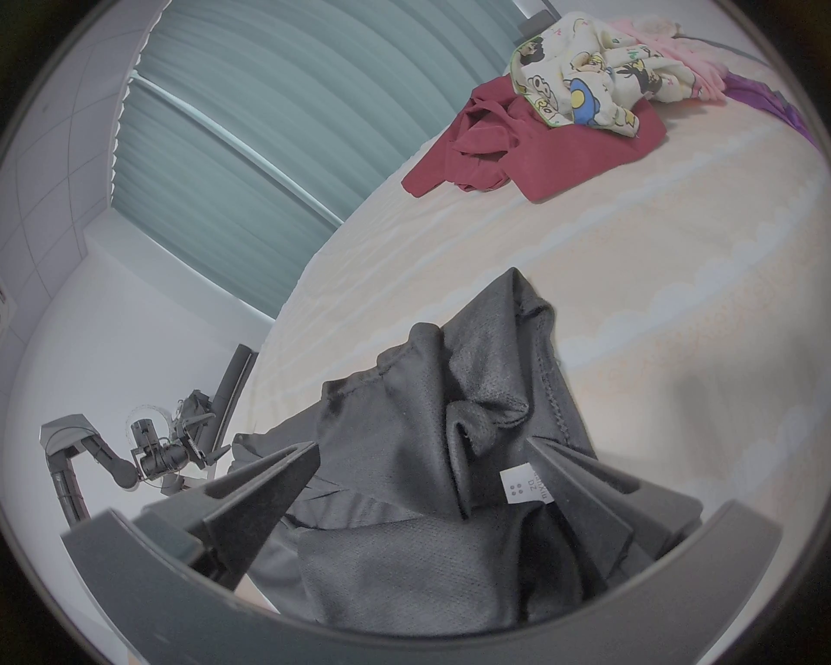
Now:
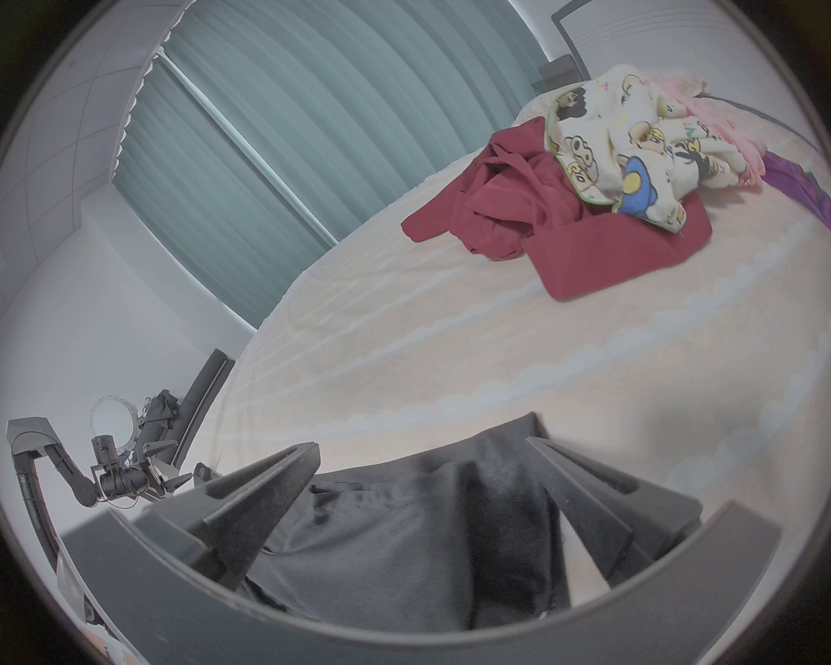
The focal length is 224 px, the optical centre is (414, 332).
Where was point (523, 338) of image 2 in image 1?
[509, 235]
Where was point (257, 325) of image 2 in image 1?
[276, 314]
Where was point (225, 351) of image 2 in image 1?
[249, 345]
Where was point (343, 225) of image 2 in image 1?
[347, 204]
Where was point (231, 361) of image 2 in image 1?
[256, 353]
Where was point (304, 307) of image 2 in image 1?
[321, 279]
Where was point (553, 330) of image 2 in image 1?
[533, 223]
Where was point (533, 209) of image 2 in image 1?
[506, 137]
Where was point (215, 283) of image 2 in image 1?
[230, 281]
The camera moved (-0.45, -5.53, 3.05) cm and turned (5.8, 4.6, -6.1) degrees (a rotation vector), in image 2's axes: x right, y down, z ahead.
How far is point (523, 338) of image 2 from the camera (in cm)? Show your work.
Match in image 1: (509, 235)
Lens distortion: too large to triangulate
Depth by eye ≈ 14.1 cm
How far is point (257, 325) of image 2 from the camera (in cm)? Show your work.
Match in image 1: (276, 314)
Lens distortion: too large to triangulate
Depth by eye ≈ 220.0 cm
